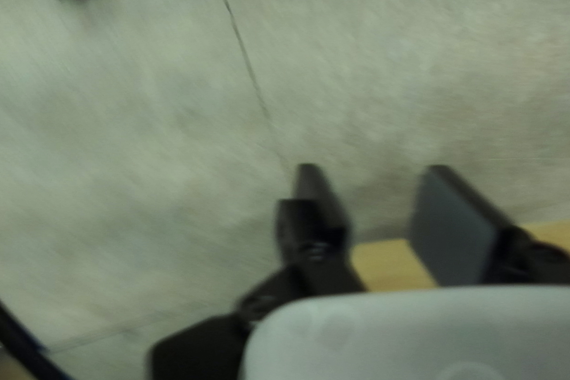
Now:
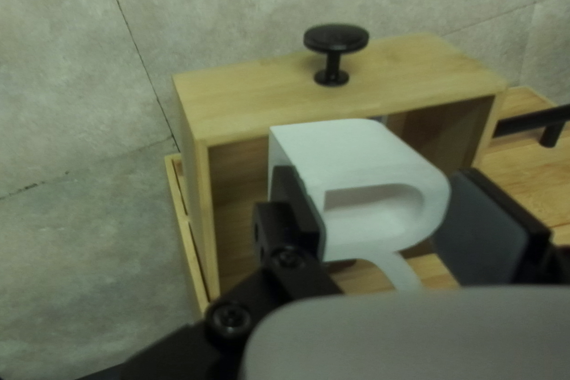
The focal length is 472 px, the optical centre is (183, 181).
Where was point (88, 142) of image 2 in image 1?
[248, 271]
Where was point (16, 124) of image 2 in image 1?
[191, 256]
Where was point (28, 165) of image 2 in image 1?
[195, 287]
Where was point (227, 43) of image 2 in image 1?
[379, 197]
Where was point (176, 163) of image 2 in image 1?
hidden
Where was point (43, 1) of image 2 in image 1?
[226, 168]
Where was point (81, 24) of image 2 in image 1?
[255, 184]
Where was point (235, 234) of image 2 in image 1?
hidden
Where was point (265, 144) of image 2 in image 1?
hidden
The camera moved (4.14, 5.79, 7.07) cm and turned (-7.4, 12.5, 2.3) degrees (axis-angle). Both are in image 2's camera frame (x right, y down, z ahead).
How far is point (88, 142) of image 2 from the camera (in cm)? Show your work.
Same point in image 1: (248, 271)
Lens distortion: small
With the camera's turn undone = (248, 271) rotated by (7.4, -12.5, -2.3) degrees = (146, 208)
Disparity in y = 208 - 142 = 66 px
Pixels from centre = 208 - 181 = 27 px
Depth = (focal length · move down - pixels from centre · move ahead) / disparity = (472 · 5.79 - 27 · 7.07) / 66 = (2732.88 - 190.89) / 66 = 2541.99 / 66 = 38.5 cm
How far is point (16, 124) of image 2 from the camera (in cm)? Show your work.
Same point in image 1: (191, 256)
Lens distortion: small
With the camera's turn undone = (191, 256) rotated by (7.4, -12.5, -2.3) degrees = (89, 197)
Disparity in x = 89 - 16 = 73 px
Pixels from centre = 89 - 183 = -94 px
Depth = (focal length · move right - pixels from centre · move ahead) / disparity = (472 · 4.14 - (-94) · 7.07) / 73 = (1954.08 - (-664.58)) / 73 = 2618.66 / 73 = 35.9 cm
